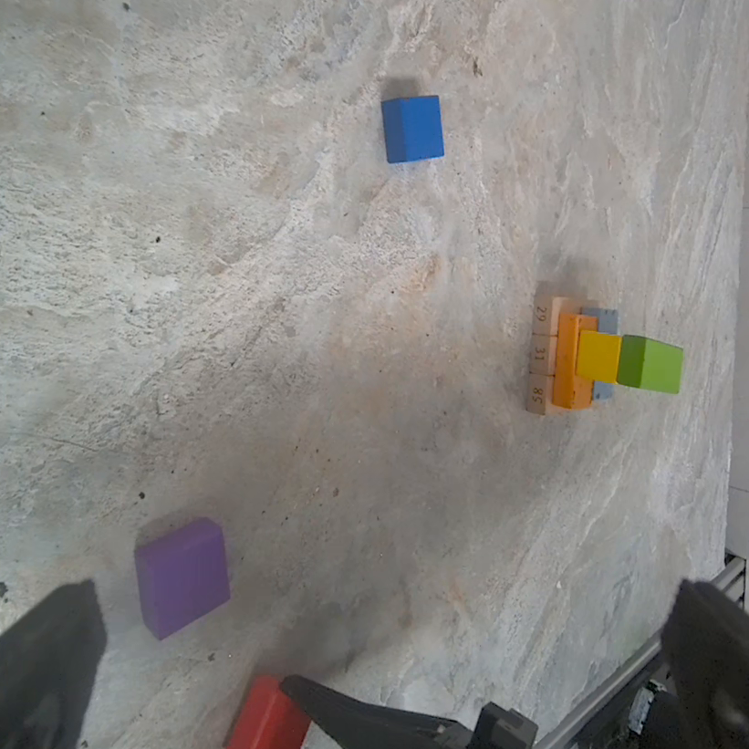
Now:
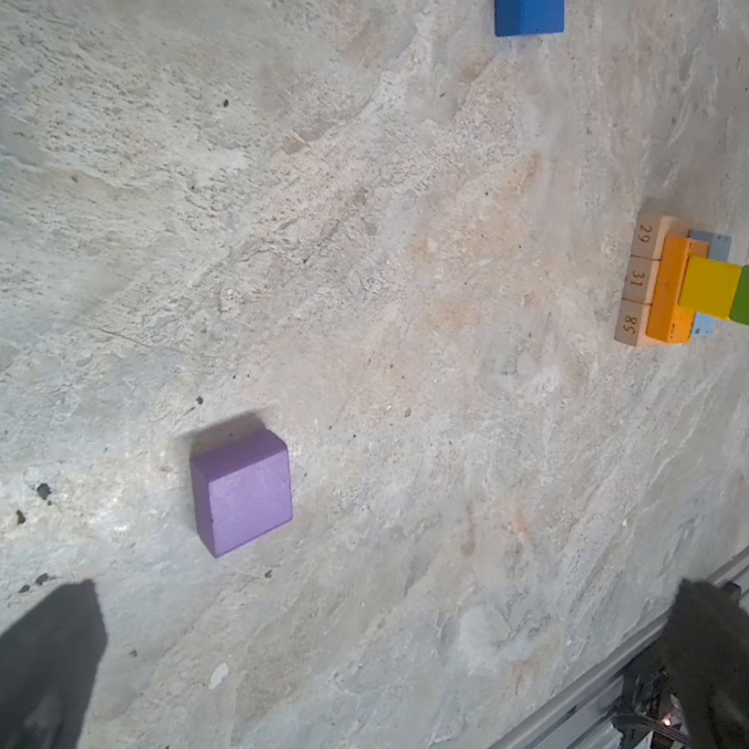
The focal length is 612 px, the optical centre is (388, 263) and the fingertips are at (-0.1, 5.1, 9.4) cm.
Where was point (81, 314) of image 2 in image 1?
[35, 426]
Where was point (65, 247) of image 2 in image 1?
[21, 370]
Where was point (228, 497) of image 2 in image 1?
[169, 583]
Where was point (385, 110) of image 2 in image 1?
[296, 232]
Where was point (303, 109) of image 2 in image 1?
[224, 237]
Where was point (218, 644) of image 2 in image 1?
[166, 731]
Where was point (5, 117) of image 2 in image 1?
out of view
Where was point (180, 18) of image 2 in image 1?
[117, 177]
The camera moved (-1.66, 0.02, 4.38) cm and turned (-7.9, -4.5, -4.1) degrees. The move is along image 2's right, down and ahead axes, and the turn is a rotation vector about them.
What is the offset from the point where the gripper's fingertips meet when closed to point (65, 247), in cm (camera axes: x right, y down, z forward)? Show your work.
Same point in image 1: (21, 370)
Lens distortion: small
Without the rotation = (21, 370) rotated by (7.9, 4.5, 4.1) degrees = (84, 259)
Disparity in x = 84 - 65 = 19 px
Pixels from centre = 84 - 388 = -304 px
Depth = (focal length · move right - pixels from centre · move ahead) / disparity = (612 · (-1.66) - (-304) · 4.38) / 19 = (-1015.92 - (-1331.52)) / 19 = 315.6 / 19 = 16.6 cm
Right of the camera = (x - centre x) · depth / focal length = (65 - 388) · 16.6 / 612 = -8.8 cm
Down from the camera = (y - centre y) · depth / focal length = (247 - 263) · 16.6 / 612 = -0.4 cm
From the fingertips = (right, down, depth) - fingertips = (-8.8, -0.4, 16.6) - (-0.1, 5.1, 9.4) = (-8.7, -5.5, 7.2) cm
Between the fingers? no
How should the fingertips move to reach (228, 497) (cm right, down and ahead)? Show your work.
Same point in image 1: (169, 583)
Lens distortion: small, but non-square pixels can throw off triangulation
Depth by eye ≈ 20.2 cm
Right of the camera ≈ -5.2 cm
Down from the camera ≈ 7.2 cm
From the fingertips = (right, down, depth) - fingertips = (-5.2, 7.2, 20.2) - (-0.1, 5.1, 9.4) = (-5.1, 2.1, 10.8) cm
Between the fingers? no
